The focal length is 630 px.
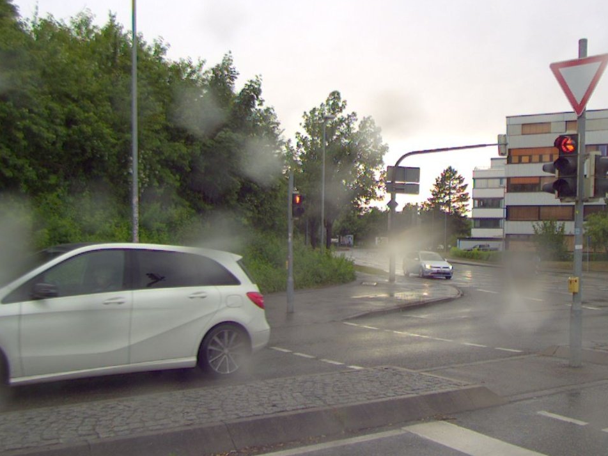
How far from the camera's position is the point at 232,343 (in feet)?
24.8

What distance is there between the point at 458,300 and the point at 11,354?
14.0 m

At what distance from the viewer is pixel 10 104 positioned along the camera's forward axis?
1487 centimetres

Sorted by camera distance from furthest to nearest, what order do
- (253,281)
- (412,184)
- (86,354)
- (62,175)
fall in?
(412,184), (62,175), (253,281), (86,354)

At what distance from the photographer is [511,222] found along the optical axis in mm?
71979

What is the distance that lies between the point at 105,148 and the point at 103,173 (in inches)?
31.5

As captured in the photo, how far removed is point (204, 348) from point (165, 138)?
13416 mm

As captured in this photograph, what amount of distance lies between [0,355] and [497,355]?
616 cm

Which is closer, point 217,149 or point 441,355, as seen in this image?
point 441,355

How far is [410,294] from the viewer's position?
693 inches

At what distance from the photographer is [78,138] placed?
17.5m

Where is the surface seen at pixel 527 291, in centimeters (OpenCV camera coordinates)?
(820, 226, 2249)

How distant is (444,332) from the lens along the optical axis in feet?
37.6

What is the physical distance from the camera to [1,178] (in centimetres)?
1688

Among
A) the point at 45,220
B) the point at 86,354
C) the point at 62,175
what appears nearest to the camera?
the point at 86,354

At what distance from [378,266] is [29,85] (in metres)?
23.7

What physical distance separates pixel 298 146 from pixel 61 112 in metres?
44.2

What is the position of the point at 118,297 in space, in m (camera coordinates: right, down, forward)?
(-1.96, 0.72, 6.81)

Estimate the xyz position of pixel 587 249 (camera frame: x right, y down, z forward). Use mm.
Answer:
(29587, 2126, 64022)

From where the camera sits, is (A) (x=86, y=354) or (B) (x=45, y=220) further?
(B) (x=45, y=220)

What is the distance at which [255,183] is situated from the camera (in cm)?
2658

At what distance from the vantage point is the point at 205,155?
22651mm
